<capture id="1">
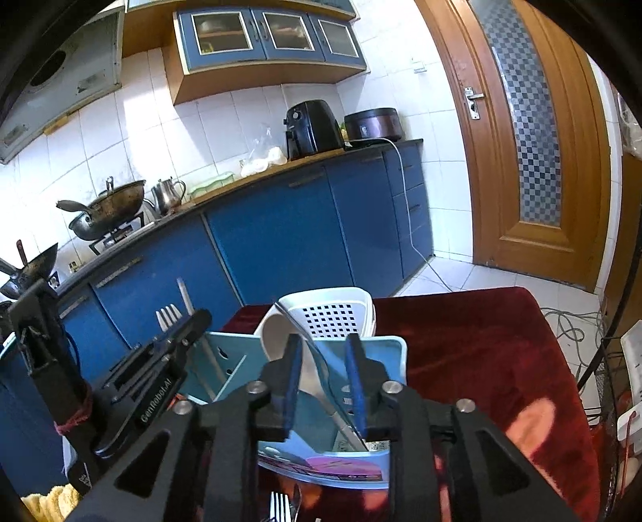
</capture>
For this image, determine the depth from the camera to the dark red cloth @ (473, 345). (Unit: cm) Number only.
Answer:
26.0
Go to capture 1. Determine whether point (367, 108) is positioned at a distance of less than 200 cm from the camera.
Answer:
Yes
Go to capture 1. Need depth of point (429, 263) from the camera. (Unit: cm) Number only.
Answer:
150.6
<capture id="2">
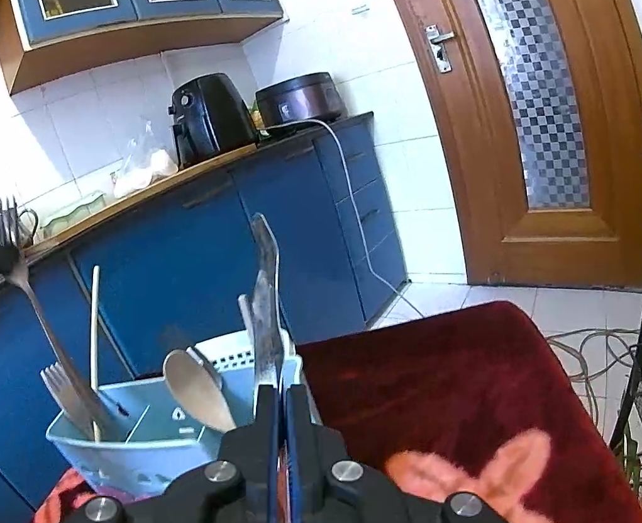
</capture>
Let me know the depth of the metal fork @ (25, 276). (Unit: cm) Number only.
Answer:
21.2
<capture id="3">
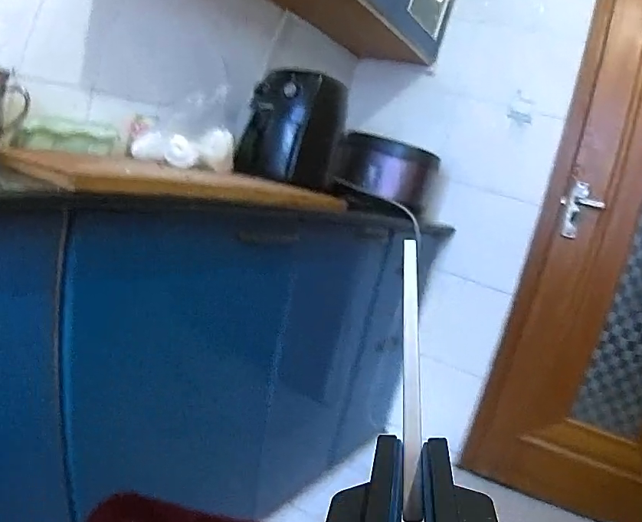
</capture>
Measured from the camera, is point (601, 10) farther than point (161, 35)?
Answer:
Yes
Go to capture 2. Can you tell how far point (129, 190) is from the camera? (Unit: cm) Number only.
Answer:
102.7
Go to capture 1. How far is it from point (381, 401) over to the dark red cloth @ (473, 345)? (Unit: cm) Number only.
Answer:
25.6
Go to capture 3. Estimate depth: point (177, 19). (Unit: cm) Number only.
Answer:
103.0
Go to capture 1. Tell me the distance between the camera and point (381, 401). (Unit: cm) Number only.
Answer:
7.5
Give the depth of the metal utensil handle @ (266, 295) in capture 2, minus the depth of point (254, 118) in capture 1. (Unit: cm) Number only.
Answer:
-94.3
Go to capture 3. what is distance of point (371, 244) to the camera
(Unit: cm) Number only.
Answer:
112.2
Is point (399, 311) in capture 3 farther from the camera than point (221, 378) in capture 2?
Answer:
Yes
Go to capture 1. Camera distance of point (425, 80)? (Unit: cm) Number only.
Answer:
93.9
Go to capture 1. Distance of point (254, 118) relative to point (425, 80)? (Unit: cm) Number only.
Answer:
96.9
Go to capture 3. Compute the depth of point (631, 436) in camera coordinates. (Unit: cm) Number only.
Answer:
118.2
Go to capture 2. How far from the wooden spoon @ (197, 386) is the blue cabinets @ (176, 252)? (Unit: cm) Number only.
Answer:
67.7
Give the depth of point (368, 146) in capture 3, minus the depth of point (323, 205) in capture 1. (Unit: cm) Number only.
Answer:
48.1
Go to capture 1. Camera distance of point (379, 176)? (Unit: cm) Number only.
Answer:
104.1
